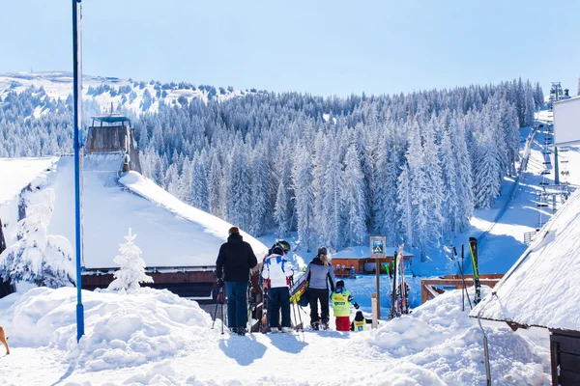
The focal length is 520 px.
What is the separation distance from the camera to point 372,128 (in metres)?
75.5

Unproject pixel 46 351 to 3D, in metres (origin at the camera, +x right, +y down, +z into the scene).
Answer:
(-3.68, 2.41, 7.91)

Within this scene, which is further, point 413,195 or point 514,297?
point 413,195

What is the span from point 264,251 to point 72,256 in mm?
7128

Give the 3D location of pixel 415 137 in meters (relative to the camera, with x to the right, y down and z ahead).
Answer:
(12.81, -5.69, 53.53)

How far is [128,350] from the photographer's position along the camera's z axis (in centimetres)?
729

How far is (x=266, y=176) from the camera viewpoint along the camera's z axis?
2665 inches

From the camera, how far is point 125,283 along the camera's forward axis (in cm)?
1460

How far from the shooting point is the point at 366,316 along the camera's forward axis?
28406 mm

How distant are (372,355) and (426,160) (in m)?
48.5

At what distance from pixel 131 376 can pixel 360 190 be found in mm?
49999

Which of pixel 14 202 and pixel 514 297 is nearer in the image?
pixel 514 297

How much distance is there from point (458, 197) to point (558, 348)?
56.3 m

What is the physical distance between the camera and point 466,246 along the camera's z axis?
191 ft

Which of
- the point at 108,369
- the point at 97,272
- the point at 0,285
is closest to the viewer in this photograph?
the point at 108,369

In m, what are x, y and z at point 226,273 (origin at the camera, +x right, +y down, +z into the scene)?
(-1.09, 1.39, 9.02)

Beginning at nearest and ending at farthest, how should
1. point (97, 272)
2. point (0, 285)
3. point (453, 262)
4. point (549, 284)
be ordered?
1. point (549, 284)
2. point (0, 285)
3. point (97, 272)
4. point (453, 262)

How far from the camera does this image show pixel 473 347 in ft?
20.4

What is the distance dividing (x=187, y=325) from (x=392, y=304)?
5.38 m

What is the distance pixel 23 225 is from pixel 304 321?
14275 millimetres

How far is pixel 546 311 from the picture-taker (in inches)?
200

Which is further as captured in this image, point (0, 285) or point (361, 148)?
point (361, 148)

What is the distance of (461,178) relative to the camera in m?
60.2
